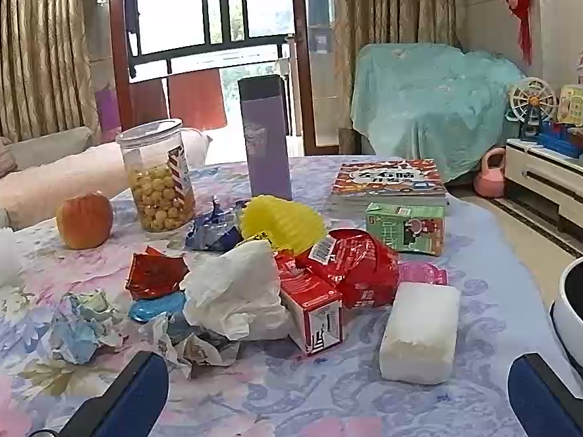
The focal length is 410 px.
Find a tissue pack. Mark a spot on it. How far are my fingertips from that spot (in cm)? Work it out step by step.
Where the fingertips would meet: pixel (340, 348), depth: about 12.9 cm
Tissue pack: pixel (420, 332), depth: about 24.8 cm
Ahead = object depth - fingertip depth = 24.8 - 12.9 = 11.9 cm
Right of the fingertips: about 5.1 cm
Down from the fingertips: about 2.4 cm
Total distance = sqrt(ahead^2 + right^2 + down^2) = sqrt(11.9^2 + 5.1^2 + 2.4^2) = 13.2 cm
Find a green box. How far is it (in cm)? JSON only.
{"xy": [404, 226], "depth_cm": 39.4}
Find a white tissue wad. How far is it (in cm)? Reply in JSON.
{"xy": [235, 289], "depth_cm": 26.8}
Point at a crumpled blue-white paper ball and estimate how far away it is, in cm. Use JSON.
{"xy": [85, 324], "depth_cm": 28.2}
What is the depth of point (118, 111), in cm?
228.6
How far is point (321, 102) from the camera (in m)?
2.576
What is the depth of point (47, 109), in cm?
188.3
